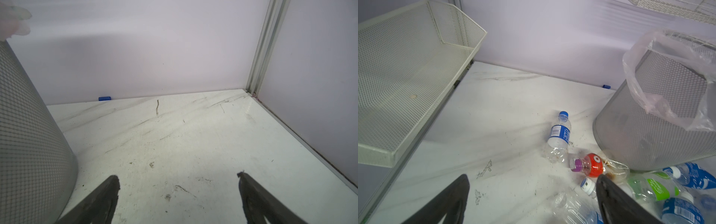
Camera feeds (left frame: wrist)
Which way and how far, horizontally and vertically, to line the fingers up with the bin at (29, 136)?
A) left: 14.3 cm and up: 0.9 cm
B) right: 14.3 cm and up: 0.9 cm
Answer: A)
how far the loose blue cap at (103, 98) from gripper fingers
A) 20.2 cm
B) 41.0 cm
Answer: B)
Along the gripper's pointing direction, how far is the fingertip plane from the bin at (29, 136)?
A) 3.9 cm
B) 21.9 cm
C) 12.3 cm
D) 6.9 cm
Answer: A)
